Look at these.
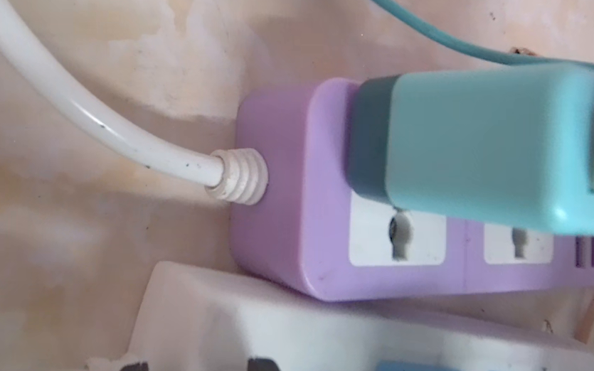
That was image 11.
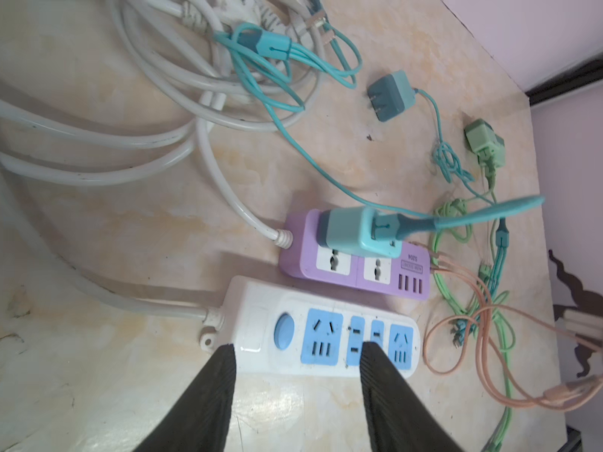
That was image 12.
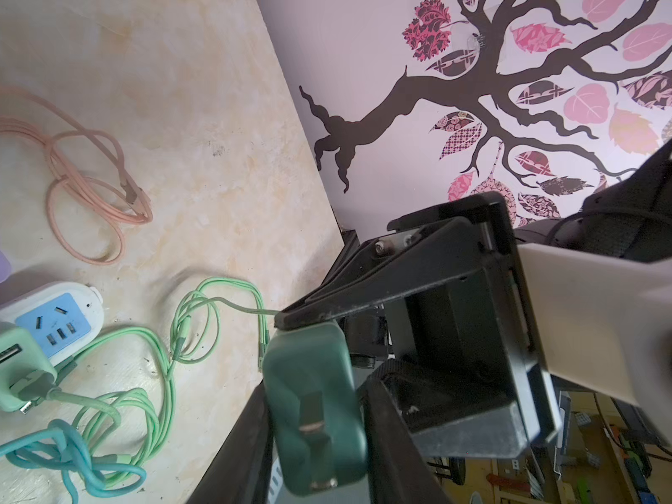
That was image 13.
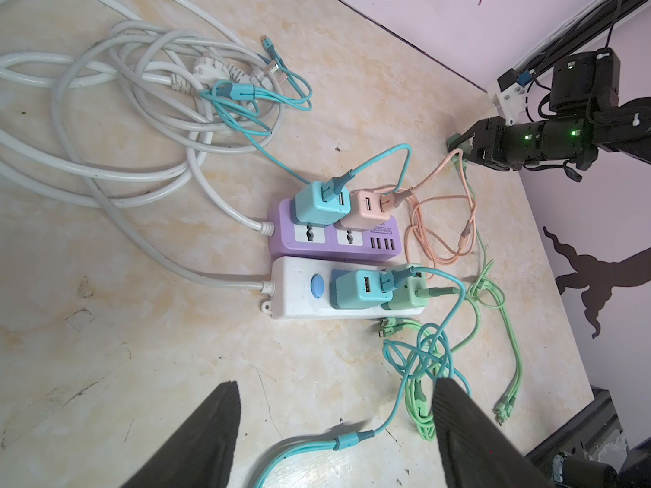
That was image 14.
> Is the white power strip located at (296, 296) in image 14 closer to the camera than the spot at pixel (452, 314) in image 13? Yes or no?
No.
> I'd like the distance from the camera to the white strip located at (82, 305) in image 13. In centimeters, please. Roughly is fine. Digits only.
21
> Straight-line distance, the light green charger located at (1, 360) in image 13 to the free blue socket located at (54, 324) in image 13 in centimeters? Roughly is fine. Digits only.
6
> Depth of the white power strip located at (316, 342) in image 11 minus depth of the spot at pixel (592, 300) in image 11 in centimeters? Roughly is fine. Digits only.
-14
